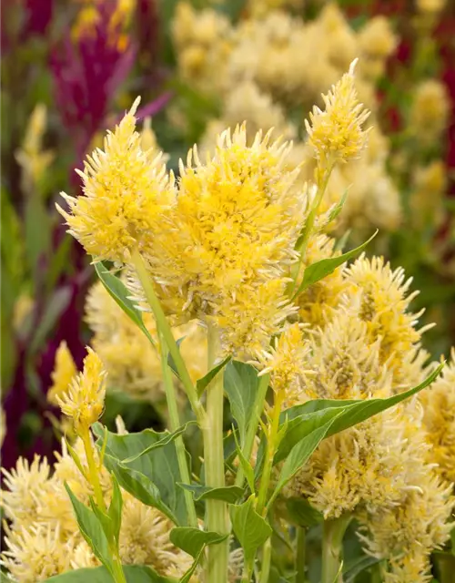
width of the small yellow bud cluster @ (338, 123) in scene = 27 millimetres.
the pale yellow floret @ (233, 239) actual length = 96 millimetres.
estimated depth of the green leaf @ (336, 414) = 694 millimetres.
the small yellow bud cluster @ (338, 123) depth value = 699 millimetres.
